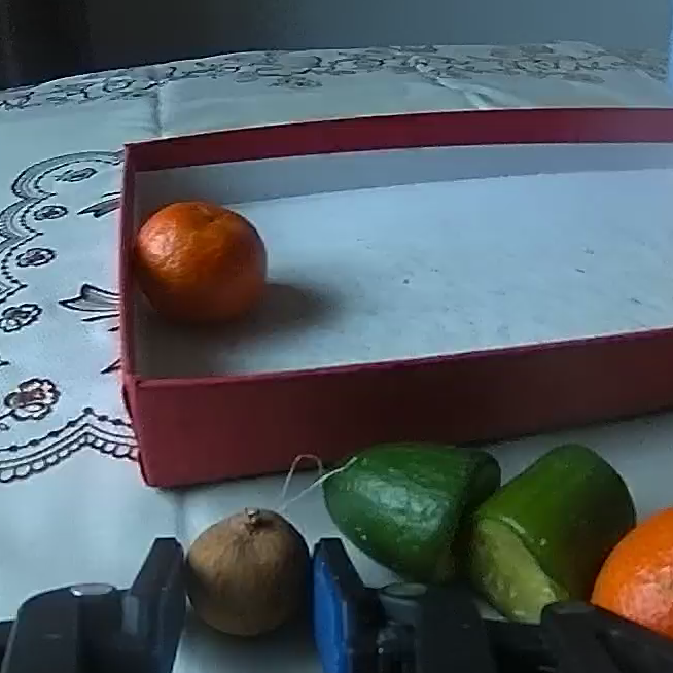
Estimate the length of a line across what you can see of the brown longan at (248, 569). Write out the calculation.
True size ≈ 2.6 cm
Endpoints: (248, 508), (248, 638)
Size in the image = 638 - 508 = 130 px
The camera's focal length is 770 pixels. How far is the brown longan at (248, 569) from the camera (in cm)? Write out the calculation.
Depth = focal length · true size / size in the image = 770 · 2.6 / 130 = 15.4 cm
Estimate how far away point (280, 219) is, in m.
0.325
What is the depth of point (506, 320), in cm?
25.4
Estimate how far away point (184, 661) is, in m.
0.152
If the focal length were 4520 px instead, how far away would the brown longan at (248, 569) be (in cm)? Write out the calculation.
Depth = focal length · true size / size in the image = 4520 · 2.6 / 130 = 90.4 cm
